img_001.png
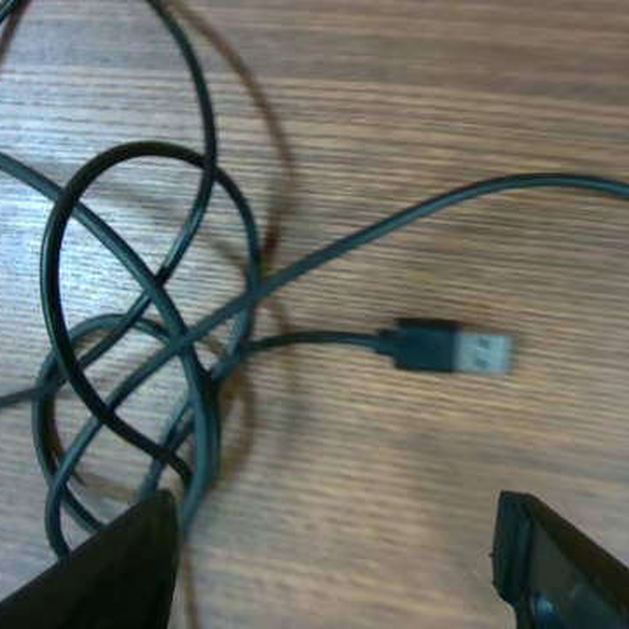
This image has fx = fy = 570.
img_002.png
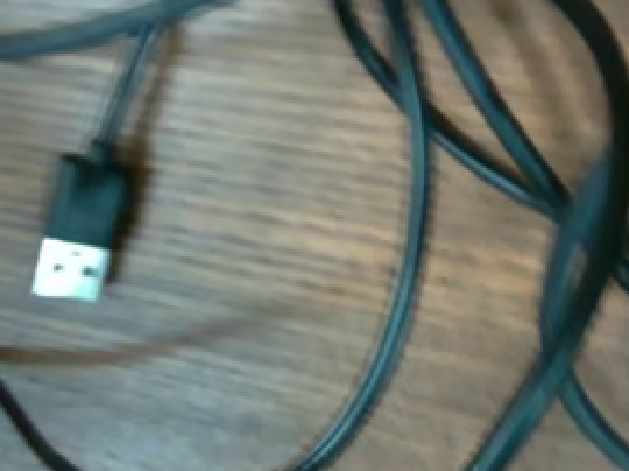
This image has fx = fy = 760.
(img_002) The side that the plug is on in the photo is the left.
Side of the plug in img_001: right.
